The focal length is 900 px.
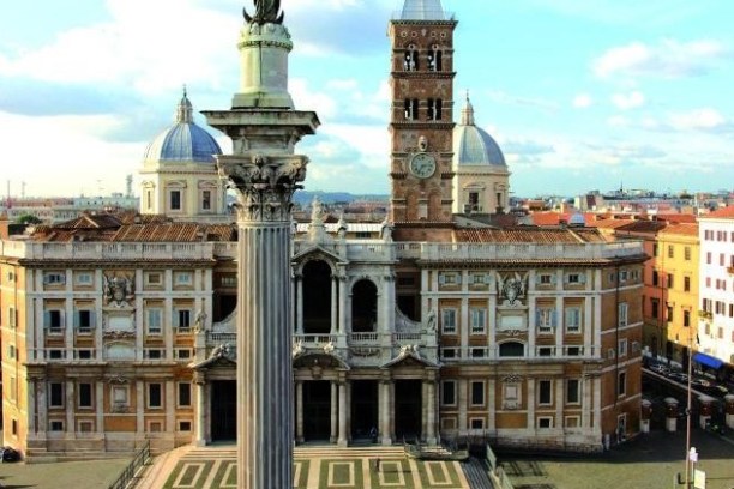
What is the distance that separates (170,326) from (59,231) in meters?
11.8

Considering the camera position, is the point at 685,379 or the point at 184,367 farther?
the point at 685,379

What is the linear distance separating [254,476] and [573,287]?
1692 inches

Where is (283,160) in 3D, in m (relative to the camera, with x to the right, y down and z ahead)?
(-1.80, -1.82, 19.50)

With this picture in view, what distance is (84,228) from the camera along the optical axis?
64.9m

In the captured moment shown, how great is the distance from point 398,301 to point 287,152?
40888 millimetres

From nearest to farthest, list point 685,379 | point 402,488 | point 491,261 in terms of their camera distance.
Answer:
point 402,488, point 491,261, point 685,379

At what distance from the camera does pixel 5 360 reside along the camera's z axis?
61656 millimetres

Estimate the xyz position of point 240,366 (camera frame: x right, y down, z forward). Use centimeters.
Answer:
(-274, 264, 1958)

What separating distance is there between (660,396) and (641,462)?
2040 cm

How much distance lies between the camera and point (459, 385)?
5912 cm

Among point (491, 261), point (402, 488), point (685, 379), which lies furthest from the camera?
point (685, 379)

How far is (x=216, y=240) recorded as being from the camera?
62.2 metres

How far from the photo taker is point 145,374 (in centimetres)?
5775

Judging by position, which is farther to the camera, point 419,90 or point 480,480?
point 419,90

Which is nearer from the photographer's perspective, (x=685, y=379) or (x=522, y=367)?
(x=522, y=367)

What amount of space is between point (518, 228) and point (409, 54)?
50.3ft

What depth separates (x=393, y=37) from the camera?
6669 centimetres

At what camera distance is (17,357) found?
5944 cm

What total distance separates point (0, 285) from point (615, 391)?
42.6 metres

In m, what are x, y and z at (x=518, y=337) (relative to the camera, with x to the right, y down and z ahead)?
(9.89, 6.06, 58.94)

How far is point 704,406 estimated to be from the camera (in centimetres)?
6594

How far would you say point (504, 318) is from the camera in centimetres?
5884
